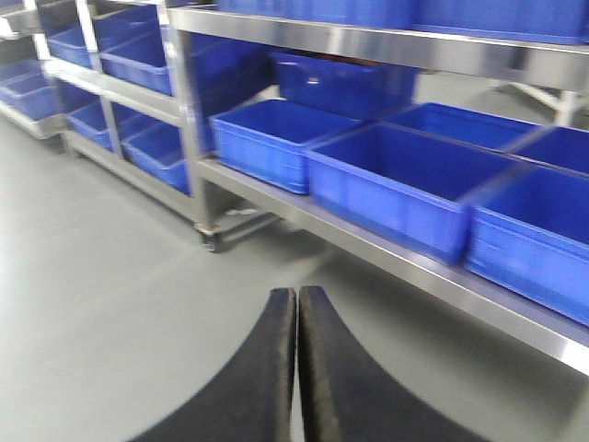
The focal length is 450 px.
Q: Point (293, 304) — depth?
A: That's 10 centimeters.
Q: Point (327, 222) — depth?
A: That's 122 centimeters.
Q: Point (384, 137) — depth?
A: That's 145 centimeters.
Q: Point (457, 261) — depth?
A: That's 105 centimeters.
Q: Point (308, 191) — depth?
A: That's 139 centimeters.
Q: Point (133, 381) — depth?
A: That's 125 centimeters.
